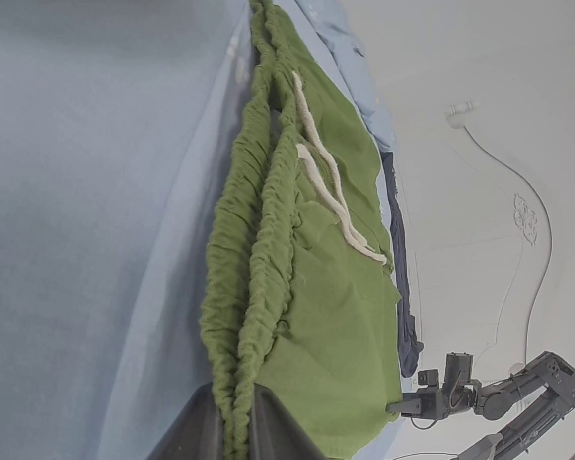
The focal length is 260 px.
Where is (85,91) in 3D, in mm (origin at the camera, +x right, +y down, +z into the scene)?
(-68, -51, 67)

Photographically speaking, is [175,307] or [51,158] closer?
[51,158]

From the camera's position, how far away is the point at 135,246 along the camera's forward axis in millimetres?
75

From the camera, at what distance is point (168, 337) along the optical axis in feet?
0.262

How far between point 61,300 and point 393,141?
1109 millimetres

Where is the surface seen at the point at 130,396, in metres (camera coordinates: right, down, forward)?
(-0.047, 0.052, 0.060)

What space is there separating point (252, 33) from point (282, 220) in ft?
0.586

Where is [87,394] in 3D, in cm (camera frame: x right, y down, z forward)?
(-5.4, 4.6, 4.9)

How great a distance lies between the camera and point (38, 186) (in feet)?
0.166

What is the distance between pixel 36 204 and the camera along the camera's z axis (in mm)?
50

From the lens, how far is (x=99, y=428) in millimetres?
48

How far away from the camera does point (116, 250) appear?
68mm

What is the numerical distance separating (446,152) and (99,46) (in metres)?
1.479

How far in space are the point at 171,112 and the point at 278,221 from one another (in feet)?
0.226

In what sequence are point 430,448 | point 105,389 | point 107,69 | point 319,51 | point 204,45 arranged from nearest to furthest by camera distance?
1. point 105,389
2. point 107,69
3. point 204,45
4. point 319,51
5. point 430,448

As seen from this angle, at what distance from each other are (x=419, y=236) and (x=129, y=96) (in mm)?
1233

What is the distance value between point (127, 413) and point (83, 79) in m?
0.116

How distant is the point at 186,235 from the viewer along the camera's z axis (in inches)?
3.80

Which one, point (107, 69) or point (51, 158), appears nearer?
point (51, 158)

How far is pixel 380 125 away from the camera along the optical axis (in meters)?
0.861

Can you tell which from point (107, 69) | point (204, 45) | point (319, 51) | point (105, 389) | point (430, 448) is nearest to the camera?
point (105, 389)

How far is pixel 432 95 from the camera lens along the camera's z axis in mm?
1423
